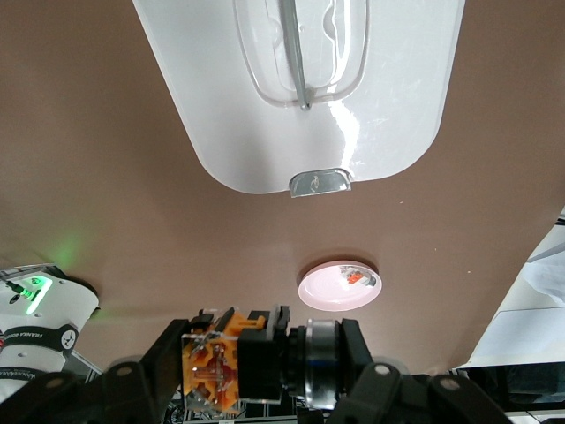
how far away is point column 62, row 14 from the camera in this shot
I need it in meters. 0.379
Give me the difference in range between point column 546, row 346 and point column 235, row 225, the first being farther. I need it in meters. 0.421
Estimate the distance between the camera and point column 17, row 376. I need it in meters. 0.620
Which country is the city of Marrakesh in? Morocco
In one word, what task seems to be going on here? Tidying
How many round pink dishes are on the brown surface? Just one
Compared with point column 277, row 267, is the point at column 231, row 360 closer to the camera? (Y/N) Y.
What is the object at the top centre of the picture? It is a white plastic container with a lid, a grey handle and a grey latch.
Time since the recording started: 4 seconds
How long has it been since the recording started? 4 seconds
